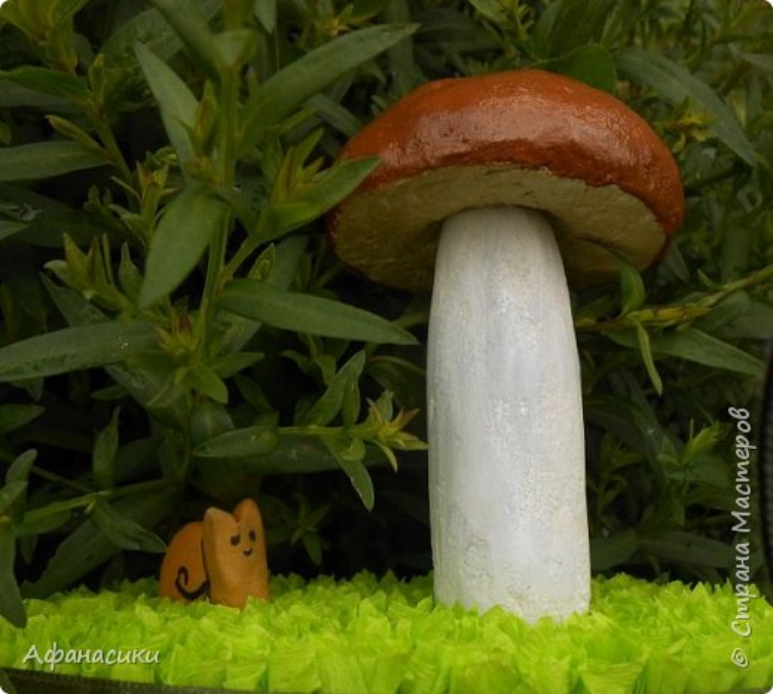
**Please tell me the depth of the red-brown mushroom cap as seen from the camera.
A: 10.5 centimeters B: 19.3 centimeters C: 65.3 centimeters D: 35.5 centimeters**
C

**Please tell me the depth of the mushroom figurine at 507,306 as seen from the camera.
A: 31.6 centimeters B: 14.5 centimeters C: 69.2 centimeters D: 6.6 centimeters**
C

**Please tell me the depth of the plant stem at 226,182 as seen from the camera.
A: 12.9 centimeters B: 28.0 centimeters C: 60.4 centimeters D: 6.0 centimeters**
C

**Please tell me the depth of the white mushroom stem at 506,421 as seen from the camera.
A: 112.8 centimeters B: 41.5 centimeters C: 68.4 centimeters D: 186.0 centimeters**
C

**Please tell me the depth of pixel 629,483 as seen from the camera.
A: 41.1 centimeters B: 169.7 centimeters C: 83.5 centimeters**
C

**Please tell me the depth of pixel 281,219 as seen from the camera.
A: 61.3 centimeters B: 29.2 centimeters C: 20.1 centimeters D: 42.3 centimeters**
A

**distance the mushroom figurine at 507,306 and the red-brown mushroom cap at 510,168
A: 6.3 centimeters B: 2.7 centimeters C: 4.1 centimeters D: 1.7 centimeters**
A

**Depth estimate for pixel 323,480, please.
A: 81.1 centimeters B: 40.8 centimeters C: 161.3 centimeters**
A

